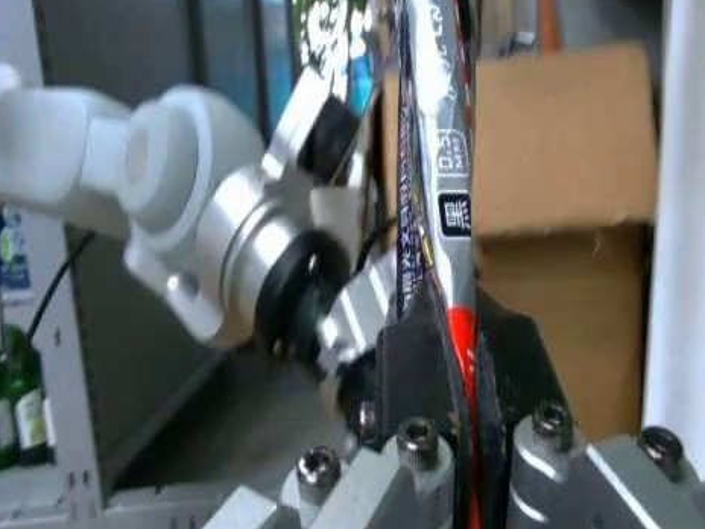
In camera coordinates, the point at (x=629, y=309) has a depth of 61.7 centimetres.
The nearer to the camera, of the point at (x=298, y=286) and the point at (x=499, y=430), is the point at (x=499, y=430).
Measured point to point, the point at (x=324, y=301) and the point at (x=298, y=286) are 1.9 centimetres apart.
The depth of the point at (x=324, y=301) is 32.9 centimetres.
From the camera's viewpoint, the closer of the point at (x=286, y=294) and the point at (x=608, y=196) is the point at (x=286, y=294).
